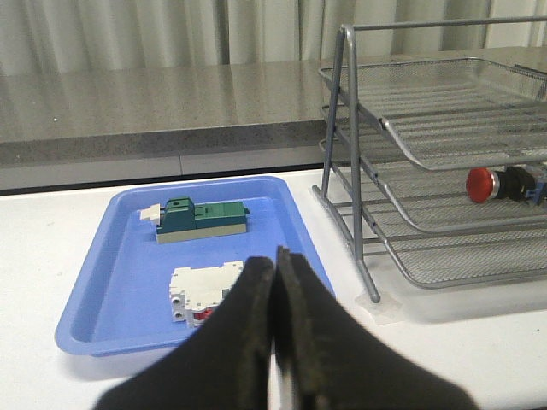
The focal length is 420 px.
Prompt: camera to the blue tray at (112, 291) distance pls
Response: 471 mm

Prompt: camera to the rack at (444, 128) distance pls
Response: 465 mm

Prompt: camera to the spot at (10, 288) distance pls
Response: 491 mm

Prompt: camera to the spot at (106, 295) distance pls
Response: 463 mm

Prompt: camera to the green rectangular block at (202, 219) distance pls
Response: 552 mm

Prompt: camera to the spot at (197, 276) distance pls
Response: 433 mm

